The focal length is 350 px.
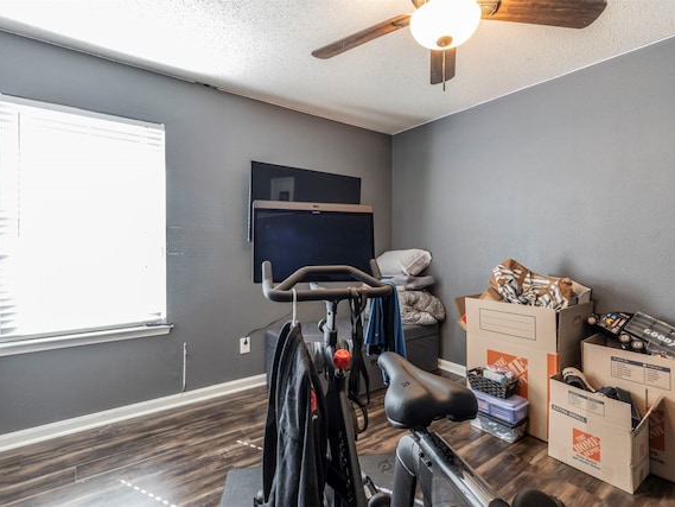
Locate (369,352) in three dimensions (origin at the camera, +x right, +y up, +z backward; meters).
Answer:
(0.12, -0.37, -1.31)

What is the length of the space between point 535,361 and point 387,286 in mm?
1476

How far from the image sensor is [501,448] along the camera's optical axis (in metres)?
2.01

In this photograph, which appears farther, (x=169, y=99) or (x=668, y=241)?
(x=169, y=99)

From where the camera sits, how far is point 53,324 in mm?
2125

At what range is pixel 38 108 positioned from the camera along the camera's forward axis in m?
2.06

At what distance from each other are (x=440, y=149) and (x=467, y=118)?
35cm

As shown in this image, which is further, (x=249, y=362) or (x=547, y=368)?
(x=249, y=362)

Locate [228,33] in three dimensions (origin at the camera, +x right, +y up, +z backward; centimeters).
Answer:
(-61, 123, -197)

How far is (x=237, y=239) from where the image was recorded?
9.12 feet

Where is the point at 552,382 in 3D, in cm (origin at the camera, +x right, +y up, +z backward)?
(118, -71, -187)

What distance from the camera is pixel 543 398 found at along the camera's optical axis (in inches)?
80.7

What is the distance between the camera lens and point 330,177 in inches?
125

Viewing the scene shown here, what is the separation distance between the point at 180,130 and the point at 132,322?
1379 mm

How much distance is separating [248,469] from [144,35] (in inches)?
96.3

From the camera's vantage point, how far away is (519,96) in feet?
8.77

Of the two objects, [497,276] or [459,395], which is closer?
[459,395]

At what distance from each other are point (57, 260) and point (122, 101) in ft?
3.56

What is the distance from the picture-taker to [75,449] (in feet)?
6.59

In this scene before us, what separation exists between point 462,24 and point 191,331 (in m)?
2.46

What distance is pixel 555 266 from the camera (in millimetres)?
2493

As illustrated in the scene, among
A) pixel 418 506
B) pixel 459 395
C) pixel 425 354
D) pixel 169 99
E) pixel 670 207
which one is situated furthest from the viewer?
pixel 425 354

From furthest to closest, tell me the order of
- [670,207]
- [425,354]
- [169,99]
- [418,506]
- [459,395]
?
1. [425,354]
2. [169,99]
3. [670,207]
4. [418,506]
5. [459,395]
